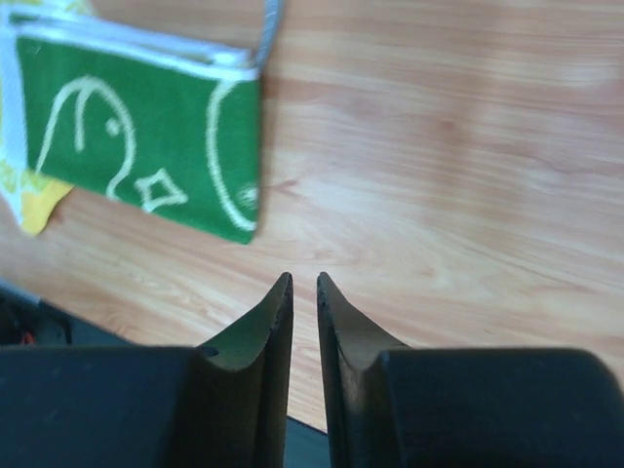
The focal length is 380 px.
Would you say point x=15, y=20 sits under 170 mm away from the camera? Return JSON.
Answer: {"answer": false}
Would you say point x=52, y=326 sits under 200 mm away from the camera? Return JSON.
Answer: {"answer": false}
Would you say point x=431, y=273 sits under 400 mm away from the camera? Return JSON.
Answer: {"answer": true}
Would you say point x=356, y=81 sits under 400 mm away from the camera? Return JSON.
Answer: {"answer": true}
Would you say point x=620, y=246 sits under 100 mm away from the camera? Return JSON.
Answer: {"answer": false}
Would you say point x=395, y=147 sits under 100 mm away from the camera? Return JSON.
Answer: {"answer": false}
